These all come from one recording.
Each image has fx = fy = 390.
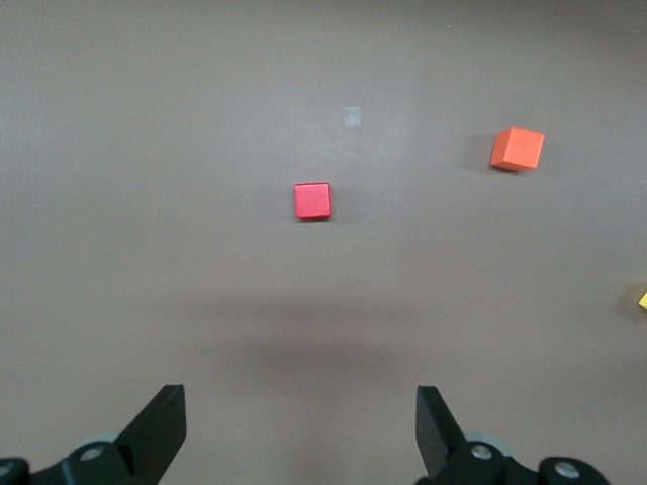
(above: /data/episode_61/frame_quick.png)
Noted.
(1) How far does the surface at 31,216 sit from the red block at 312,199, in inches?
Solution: 17.2
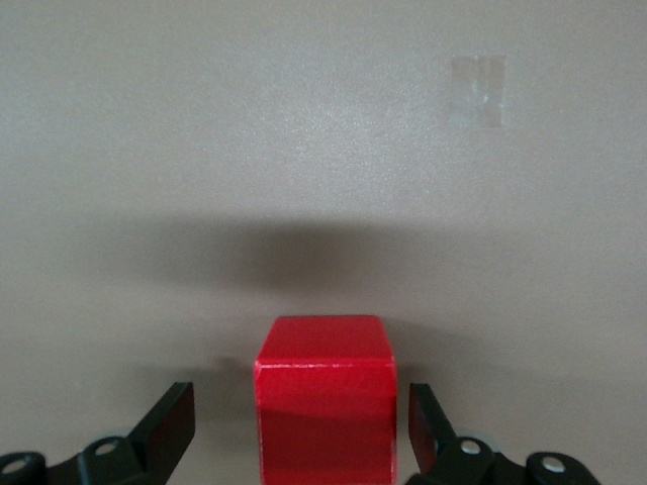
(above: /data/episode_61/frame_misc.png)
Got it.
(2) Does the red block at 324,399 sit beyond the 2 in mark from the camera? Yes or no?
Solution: Yes
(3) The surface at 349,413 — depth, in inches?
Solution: 5.3
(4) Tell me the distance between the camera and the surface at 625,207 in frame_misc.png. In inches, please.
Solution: 6.6
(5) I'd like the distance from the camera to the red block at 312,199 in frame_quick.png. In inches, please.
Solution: 22.0
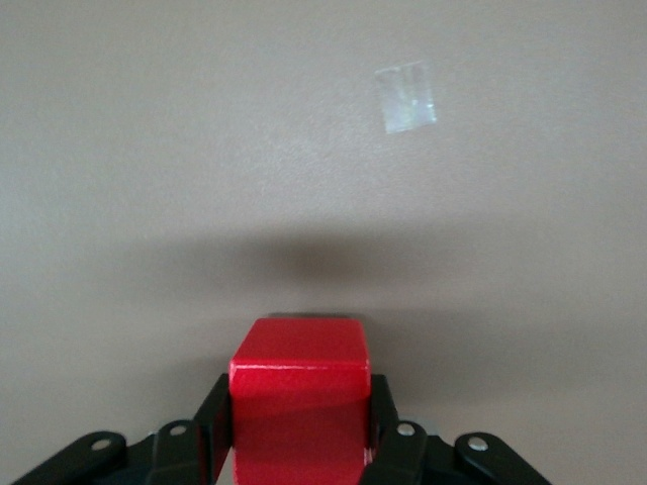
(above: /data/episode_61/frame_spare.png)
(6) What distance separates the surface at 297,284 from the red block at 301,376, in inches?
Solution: 2.5
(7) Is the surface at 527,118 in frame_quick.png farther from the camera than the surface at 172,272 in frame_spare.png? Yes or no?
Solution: Yes
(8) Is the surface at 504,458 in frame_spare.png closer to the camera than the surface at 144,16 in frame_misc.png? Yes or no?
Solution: Yes
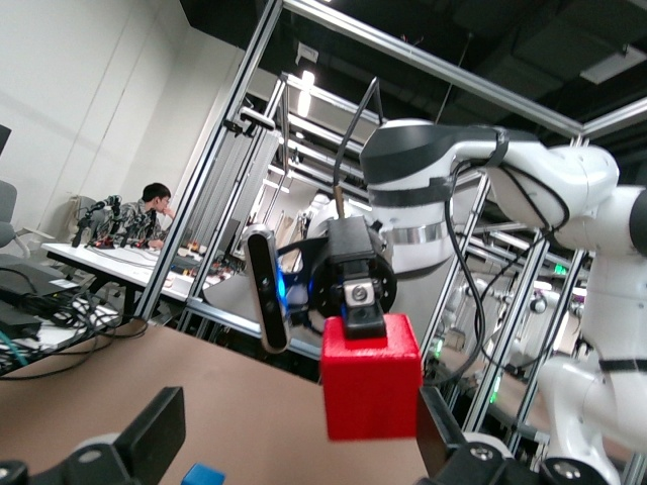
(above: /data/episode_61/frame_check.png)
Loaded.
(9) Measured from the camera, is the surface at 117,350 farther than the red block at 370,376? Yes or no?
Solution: Yes
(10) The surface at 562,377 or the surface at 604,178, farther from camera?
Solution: surface at 562,377
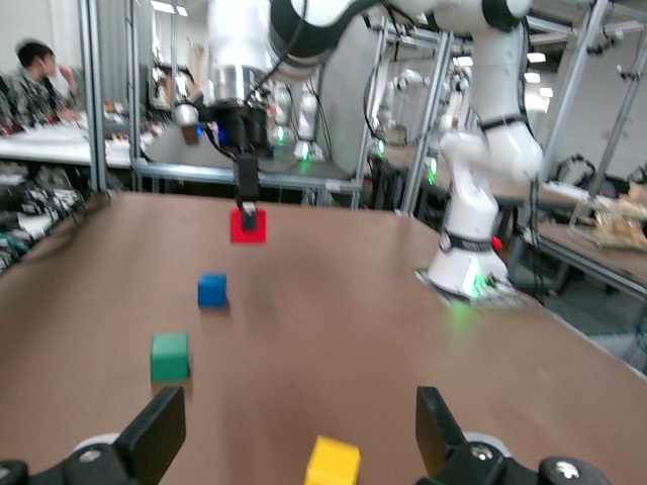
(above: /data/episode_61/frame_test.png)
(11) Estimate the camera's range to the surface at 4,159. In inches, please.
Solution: 72.1
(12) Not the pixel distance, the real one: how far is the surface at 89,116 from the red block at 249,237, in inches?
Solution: 37.4
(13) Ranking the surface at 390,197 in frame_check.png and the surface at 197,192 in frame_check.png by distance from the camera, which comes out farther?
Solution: surface at 197,192 in frame_check.png
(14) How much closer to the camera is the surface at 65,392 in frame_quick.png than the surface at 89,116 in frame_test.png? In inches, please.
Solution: 24.2
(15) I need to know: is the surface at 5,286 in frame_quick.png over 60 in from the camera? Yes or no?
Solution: No
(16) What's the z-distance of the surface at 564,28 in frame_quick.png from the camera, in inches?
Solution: 22.7
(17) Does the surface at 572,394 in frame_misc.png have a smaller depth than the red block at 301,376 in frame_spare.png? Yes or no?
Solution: No
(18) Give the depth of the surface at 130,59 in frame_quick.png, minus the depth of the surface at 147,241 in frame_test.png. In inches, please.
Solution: -18.2
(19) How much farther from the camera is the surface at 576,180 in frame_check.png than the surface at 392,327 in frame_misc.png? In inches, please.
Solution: 15.6
